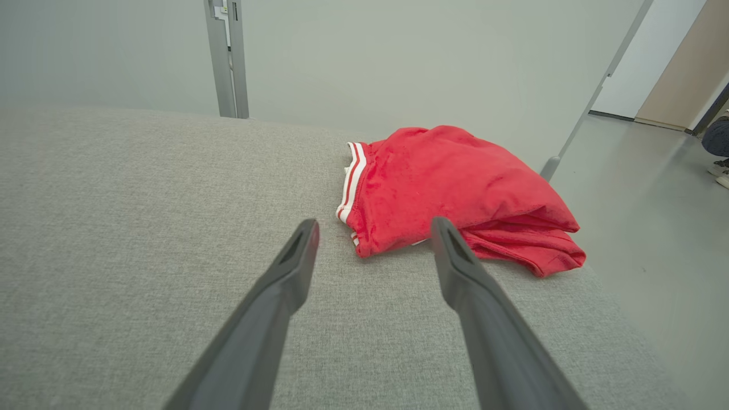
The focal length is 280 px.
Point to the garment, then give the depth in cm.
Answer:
[449, 193], 25.3 cm

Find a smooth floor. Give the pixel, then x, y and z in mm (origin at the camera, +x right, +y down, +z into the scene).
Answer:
(655, 188), at (1751, -99, 1635)

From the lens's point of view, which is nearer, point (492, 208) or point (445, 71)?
point (492, 208)

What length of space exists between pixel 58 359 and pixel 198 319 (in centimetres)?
7.4

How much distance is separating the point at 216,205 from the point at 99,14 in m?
0.69

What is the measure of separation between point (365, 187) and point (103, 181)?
243 mm

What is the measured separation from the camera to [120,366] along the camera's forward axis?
0.494 ft

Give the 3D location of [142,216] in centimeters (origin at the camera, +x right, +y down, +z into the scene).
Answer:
(-18.4, 1.0, 22.8)

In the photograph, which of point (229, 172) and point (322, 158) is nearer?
point (229, 172)

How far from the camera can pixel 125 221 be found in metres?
0.22

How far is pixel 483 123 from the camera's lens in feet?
2.68

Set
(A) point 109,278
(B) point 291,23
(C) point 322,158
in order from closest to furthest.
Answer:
1. (A) point 109,278
2. (C) point 322,158
3. (B) point 291,23

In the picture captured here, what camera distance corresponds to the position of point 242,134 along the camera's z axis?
1.236 feet

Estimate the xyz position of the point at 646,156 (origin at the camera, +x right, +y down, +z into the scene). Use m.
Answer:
(2.129, -0.371, 2.061)

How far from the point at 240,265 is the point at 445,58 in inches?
27.95

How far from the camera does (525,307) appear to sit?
22.8cm

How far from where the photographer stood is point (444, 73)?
0.72 metres

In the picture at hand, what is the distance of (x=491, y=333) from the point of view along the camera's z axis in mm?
65

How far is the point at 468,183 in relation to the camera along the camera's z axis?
26.0cm
